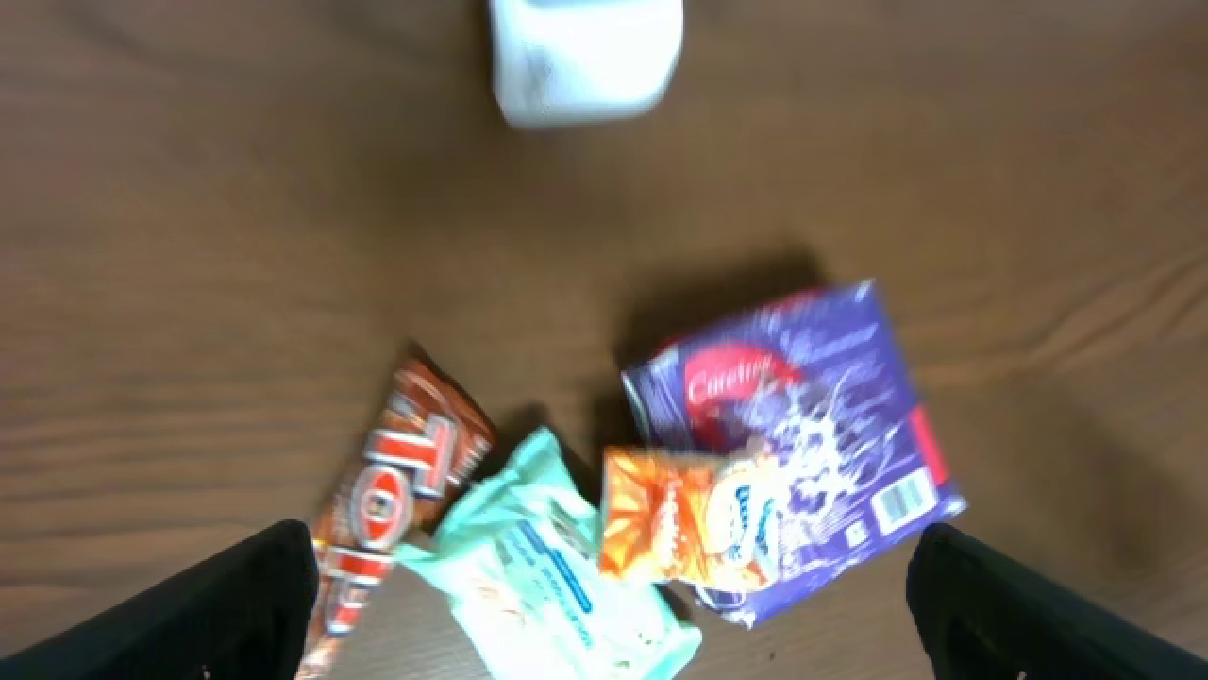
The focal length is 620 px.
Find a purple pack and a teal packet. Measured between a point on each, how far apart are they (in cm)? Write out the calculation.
Purple pack: at (786, 376), depth ≈ 26.6 cm
Teal packet: at (559, 622), depth ≈ 25.1 cm
Difference in the image plane ≈ 13.9 cm
Depth difference = 26.6 − 25.1 = 1.5 cm
Straight-line distance = √(difference in the image plane² + depth difference²) = √(13.9² + 1.5²) = 14.0 cm
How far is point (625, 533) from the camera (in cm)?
24.5
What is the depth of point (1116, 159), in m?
0.42
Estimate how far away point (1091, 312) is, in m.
0.40
